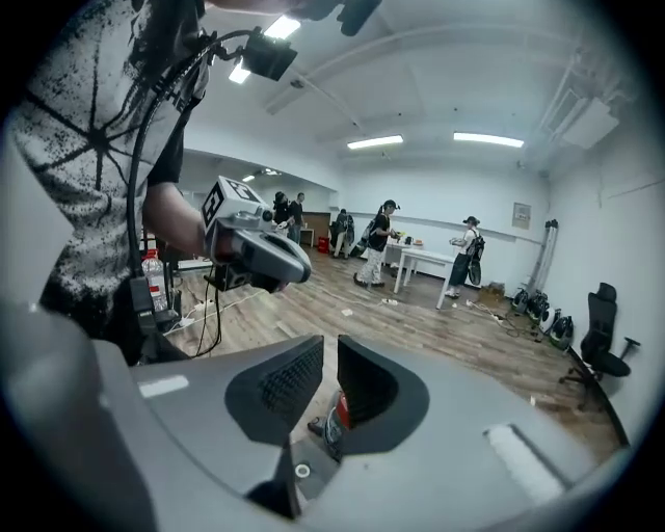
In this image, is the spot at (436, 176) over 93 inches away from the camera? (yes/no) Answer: yes
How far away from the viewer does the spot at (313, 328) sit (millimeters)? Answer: approximately 1388 millimeters
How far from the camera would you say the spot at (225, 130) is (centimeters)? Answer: approximately 204.1 centimeters
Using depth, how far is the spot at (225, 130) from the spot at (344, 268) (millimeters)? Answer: approximately 3540 millimeters
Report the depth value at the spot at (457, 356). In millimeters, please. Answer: approximately 1141 millimeters
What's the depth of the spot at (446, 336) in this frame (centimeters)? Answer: approximately 143.4 centimeters
